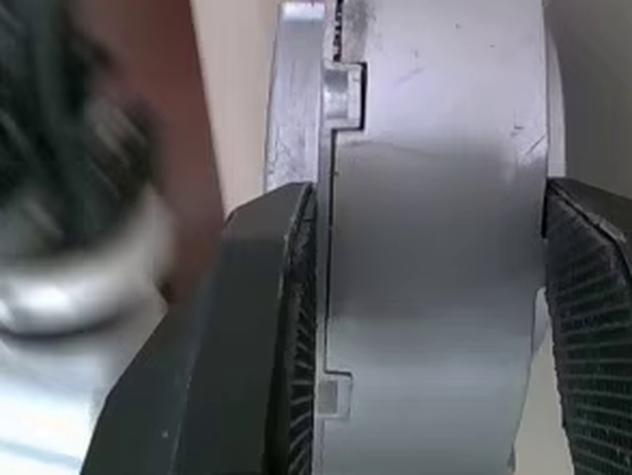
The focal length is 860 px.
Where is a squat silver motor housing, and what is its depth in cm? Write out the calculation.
Pixel: (413, 99)
Edge pixels: (267, 178), (541, 189)
Size in pixels = √((541 - 267)² + (189 - 178)²) = 274 px
True size ≈ 3.3 cm
Distance from the camera = focal length · true size / size in pixels = 860 · 3.3 / 274 = 10.4 cm
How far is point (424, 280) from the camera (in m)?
0.097
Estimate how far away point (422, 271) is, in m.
0.096
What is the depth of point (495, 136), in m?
0.095
